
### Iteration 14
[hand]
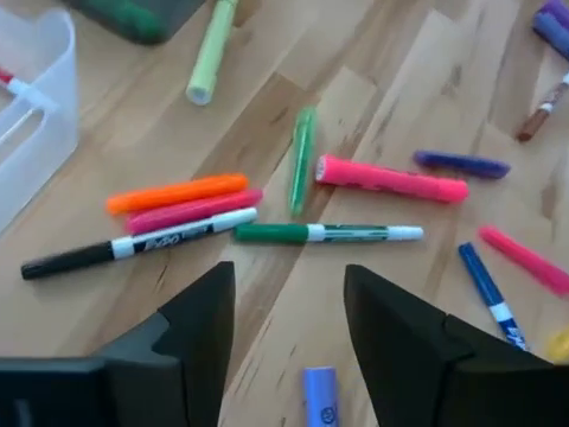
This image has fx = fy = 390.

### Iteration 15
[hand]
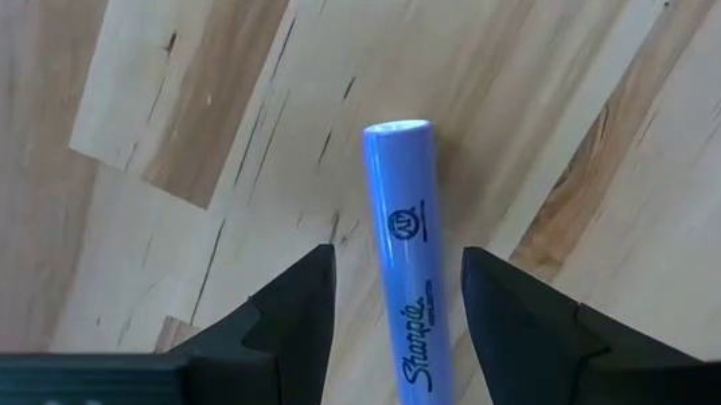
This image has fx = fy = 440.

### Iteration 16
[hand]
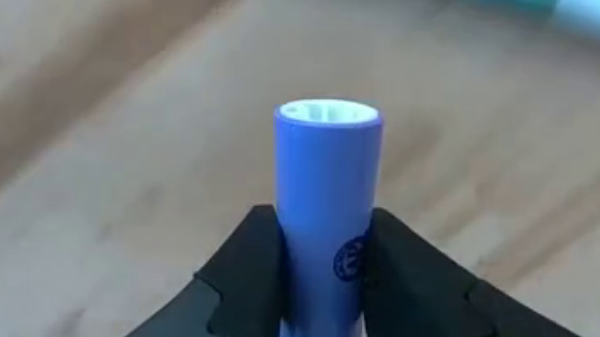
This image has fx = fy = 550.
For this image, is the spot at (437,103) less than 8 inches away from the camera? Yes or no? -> Yes
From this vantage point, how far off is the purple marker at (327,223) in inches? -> 3.5 inches
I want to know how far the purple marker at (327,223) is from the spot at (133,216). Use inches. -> 2.6 inches
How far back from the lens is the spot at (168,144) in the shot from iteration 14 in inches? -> 10.1 inches
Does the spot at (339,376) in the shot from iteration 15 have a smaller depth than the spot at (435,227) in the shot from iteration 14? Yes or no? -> Yes
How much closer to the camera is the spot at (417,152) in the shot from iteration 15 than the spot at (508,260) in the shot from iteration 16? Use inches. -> 1.3 inches
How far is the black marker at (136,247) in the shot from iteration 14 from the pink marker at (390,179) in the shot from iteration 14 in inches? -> 7.1 inches
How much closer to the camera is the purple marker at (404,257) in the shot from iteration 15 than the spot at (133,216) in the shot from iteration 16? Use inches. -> 0.9 inches
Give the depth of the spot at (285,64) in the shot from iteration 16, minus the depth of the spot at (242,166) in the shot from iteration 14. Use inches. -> -5.3 inches
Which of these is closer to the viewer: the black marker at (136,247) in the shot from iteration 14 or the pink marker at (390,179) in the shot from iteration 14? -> The black marker
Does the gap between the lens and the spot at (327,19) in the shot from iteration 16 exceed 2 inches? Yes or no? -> Yes
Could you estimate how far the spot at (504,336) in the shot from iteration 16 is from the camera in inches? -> 2.5 inches
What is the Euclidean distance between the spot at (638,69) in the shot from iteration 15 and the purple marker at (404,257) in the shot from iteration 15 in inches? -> 3.1 inches
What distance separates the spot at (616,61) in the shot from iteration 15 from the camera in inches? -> 4.4 inches
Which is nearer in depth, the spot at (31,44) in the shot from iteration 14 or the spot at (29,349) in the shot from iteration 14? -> The spot at (29,349) in the shot from iteration 14
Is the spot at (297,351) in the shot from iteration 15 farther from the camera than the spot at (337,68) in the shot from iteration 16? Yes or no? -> No
